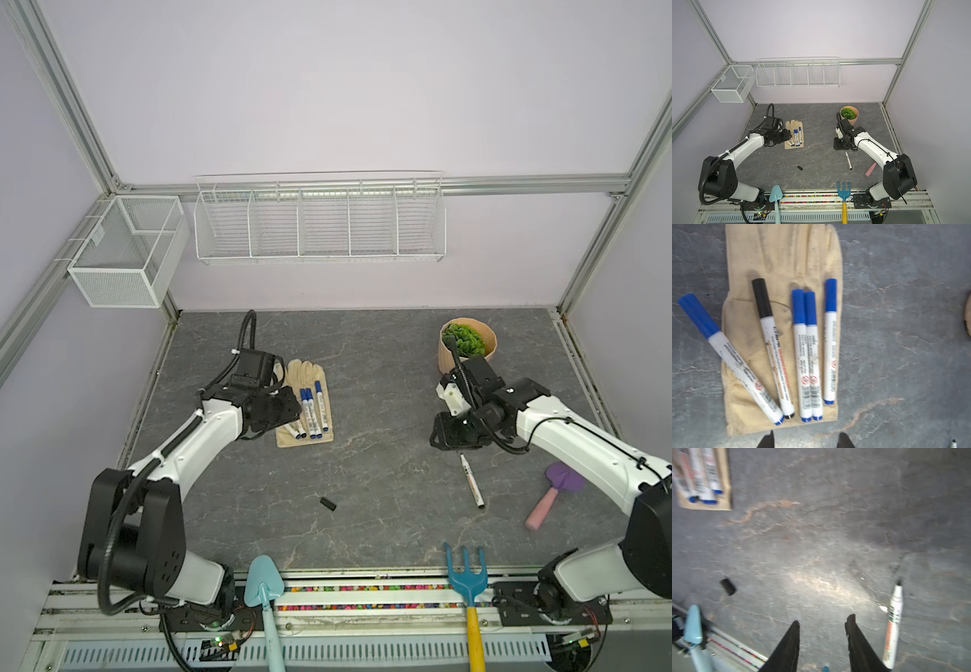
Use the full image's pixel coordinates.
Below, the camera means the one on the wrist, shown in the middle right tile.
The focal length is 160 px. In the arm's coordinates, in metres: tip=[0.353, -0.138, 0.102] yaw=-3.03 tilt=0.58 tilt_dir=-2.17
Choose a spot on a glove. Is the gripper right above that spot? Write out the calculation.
Glove: at (781, 250)
Spot straight below the gripper: (772, 404)
Error right in the image ≈ 0.014 m
Error up in the image ≈ 0.150 m
Image right, in the arm's axes = (cos(yaw), sin(yaw)) = (cos(-3.03), sin(-3.03)) = (-0.994, -0.111)
Image up, in the arm's axes = (-sin(yaw), cos(yaw)) = (0.111, -0.994)
Move = error right × image right + error up × image up = 0.014 × (-0.994, -0.111) + 0.150 × (0.111, -0.994) = (0.003, -0.151) m
Target = tip + move = (0.353, -0.138) + (0.003, -0.151) = (0.356, -0.289) m
Length of the move = √(0.003² + (-0.151)²) = 0.151 m
Lined up (within 0.02 m)? 0.151 ≥ 0.02, so no
